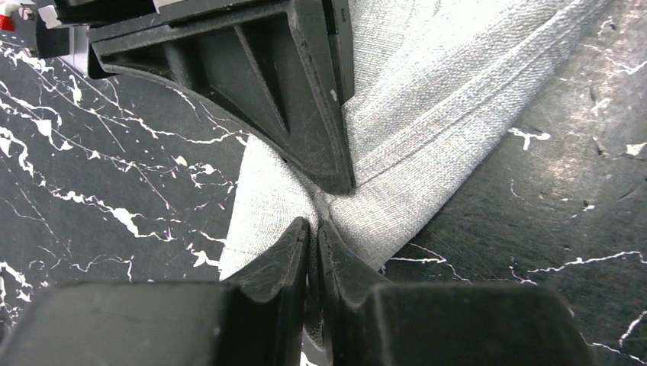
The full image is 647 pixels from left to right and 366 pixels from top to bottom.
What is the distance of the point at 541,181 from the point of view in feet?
0.432

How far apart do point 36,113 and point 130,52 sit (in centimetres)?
19.1

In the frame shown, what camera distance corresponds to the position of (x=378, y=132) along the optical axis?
138 mm

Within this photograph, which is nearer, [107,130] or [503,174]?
[503,174]

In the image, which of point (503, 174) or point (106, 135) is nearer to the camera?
point (503, 174)

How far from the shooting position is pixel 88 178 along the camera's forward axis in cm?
24.3

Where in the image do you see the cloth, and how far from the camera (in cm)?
(435,122), 13.1 cm

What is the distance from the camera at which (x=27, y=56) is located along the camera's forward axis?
10.14 inches

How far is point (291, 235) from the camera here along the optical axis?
120 millimetres

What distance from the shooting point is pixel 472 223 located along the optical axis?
0.143 m

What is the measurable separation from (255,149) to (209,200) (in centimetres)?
5.4

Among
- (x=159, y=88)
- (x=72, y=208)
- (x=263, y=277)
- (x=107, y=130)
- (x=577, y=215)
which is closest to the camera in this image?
(x=263, y=277)

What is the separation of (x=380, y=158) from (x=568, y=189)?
0.243 ft

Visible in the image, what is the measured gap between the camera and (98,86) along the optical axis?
0.229 metres

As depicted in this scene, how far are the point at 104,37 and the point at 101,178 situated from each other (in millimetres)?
138

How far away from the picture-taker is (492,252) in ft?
0.463

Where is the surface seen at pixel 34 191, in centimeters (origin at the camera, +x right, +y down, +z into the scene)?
(-23.6, 0.5, 27.2)

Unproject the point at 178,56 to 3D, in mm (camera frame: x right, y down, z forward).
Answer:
(-54, -51, 129)
